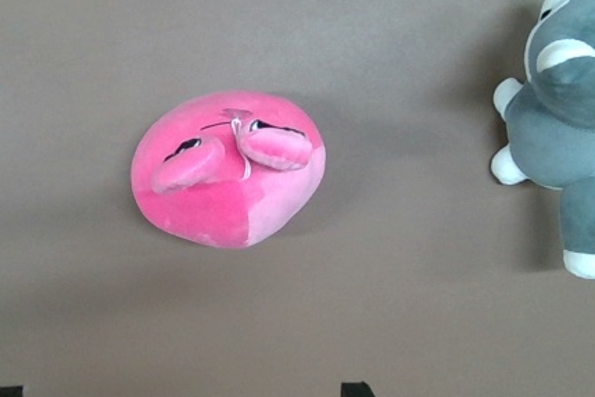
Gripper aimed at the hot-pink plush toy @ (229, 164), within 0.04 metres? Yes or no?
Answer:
no
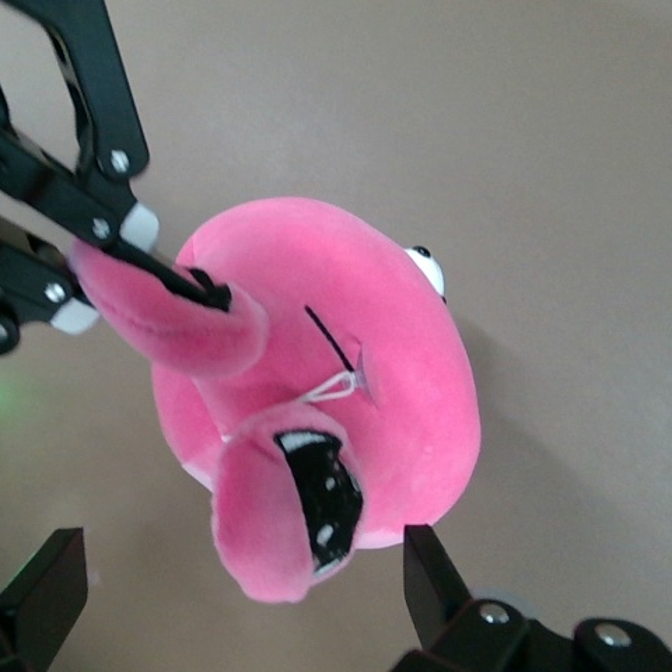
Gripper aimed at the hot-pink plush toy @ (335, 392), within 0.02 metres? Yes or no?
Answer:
no
